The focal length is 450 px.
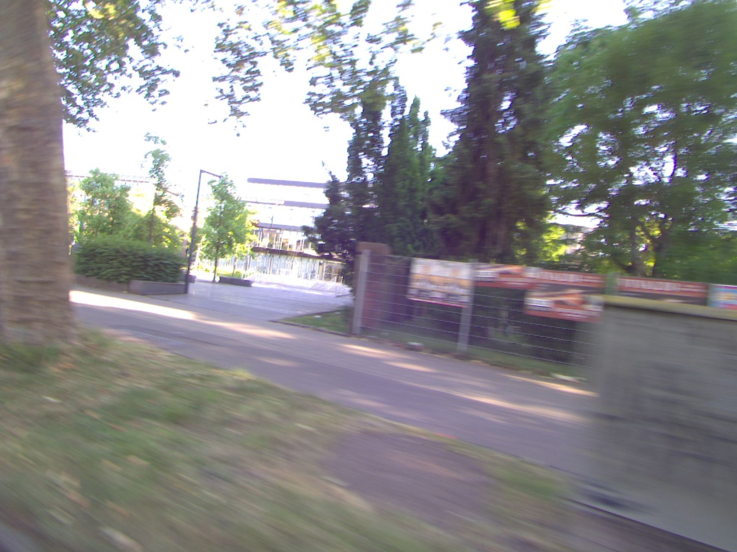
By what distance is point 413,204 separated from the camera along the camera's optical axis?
2220 centimetres

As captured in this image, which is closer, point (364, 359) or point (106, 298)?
point (364, 359)

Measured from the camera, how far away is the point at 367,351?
8.88 metres

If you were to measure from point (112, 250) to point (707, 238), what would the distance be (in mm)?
16225

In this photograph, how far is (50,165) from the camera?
14.7 feet

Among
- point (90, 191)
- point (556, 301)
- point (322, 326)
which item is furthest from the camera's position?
point (90, 191)

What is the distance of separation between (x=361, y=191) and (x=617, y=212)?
30.0 ft

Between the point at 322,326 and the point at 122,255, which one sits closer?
the point at 322,326

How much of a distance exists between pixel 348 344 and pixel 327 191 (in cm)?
1010

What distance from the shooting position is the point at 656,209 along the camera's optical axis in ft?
34.5

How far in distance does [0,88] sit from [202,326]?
5935 millimetres

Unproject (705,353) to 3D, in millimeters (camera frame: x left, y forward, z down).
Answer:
(-1750, 2453, 391)

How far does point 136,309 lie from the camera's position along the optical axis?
10730 millimetres

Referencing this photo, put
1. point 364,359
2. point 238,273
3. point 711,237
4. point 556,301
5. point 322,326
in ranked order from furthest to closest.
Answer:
1. point 238,273
2. point 322,326
3. point 711,237
4. point 556,301
5. point 364,359

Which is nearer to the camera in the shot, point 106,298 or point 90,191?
point 106,298

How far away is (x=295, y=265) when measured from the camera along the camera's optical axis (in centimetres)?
7040

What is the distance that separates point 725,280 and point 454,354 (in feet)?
15.3

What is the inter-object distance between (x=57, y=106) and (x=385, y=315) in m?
11.1

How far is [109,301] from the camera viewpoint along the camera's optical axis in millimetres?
11735

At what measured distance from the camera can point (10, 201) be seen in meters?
4.26

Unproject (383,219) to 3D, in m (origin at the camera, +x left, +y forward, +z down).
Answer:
(-0.55, 17.28, -2.05)

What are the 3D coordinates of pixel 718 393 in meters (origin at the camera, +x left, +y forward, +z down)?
(-1.77, 2.39, 0.57)

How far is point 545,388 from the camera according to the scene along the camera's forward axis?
7.36m
